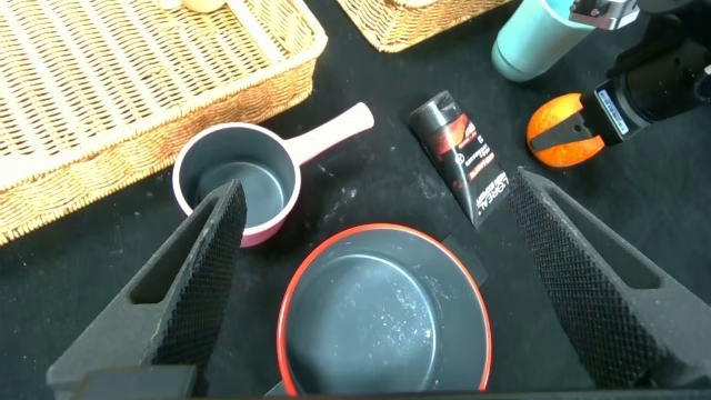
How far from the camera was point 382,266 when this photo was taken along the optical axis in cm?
31.2

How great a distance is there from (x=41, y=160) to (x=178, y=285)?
0.202 metres

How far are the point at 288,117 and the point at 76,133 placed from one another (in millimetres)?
173

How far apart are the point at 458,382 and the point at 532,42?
13.82 inches

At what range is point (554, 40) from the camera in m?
0.375

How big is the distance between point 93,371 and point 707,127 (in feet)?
2.396

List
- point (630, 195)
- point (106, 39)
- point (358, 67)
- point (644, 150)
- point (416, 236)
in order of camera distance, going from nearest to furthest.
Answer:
point (416, 236)
point (106, 39)
point (358, 67)
point (630, 195)
point (644, 150)

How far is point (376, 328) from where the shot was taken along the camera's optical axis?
0.966 feet

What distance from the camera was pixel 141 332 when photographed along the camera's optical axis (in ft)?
0.229

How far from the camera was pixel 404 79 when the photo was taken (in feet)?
1.316

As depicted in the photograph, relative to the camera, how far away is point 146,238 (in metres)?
0.275

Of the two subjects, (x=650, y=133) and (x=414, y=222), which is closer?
(x=414, y=222)

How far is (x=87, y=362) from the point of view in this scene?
0.065m

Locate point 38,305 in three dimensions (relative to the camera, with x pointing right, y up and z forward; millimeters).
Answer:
(-212, -73, 243)

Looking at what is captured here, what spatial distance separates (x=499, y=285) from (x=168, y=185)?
12.11 inches

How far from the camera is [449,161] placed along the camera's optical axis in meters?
0.345

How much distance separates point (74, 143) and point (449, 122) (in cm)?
31.8

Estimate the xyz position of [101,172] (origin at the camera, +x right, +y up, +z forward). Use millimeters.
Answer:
(-174, 18, 251)

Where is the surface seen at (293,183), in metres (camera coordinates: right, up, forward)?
(-0.041, 0.011, 0.268)

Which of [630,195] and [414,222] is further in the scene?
[630,195]

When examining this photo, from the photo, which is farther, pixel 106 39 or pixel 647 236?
pixel 647 236

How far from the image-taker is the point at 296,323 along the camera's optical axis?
27.8 centimetres

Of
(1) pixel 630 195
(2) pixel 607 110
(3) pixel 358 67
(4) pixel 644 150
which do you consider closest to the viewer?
(2) pixel 607 110
